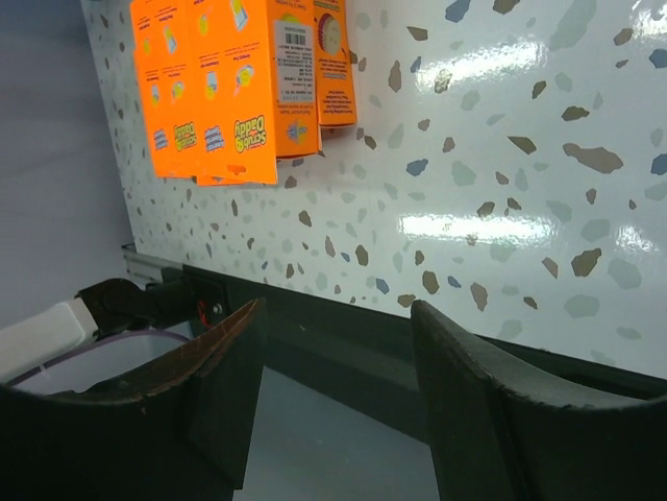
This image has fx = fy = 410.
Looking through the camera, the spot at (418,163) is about 30.0 cm away.
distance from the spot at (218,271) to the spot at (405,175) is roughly 34.4 cm
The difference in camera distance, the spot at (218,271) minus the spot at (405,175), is 25.3 cm.
